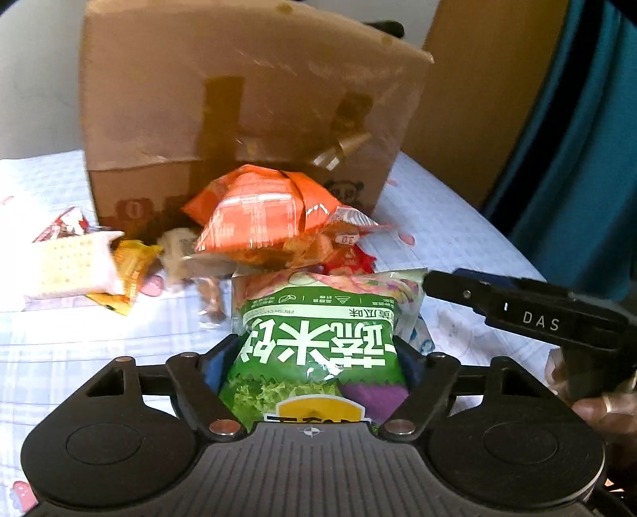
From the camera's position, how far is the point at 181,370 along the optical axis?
3.28 inches

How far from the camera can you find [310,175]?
254 millimetres

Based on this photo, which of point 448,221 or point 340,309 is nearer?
point 340,309

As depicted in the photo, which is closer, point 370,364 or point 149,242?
point 370,364

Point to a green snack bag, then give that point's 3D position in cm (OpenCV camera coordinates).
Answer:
(319,350), at (0.2, 3.1, 11.0)

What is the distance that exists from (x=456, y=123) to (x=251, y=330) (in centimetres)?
72.3

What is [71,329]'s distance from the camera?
16.6 centimetres

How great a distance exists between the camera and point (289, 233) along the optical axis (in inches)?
5.99

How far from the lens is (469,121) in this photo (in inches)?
23.37

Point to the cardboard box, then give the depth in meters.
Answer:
(239,100), 0.185 meters

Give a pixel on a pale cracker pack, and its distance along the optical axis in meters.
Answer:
[68, 267], 0.179 meters

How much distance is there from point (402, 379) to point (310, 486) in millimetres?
69

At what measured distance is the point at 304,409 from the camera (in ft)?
0.307

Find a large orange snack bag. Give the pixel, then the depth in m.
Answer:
[259, 215], 0.151 m

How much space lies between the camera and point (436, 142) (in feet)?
2.151

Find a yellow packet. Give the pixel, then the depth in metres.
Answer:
(131,267), 0.209 metres

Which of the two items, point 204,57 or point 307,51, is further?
point 307,51

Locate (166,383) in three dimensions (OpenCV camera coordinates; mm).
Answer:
(-48, 38, 84)

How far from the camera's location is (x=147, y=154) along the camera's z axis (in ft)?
0.613

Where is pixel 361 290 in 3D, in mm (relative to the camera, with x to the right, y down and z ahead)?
(22, 10, 138)

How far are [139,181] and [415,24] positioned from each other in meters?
1.321

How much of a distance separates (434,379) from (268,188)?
4.98 inches
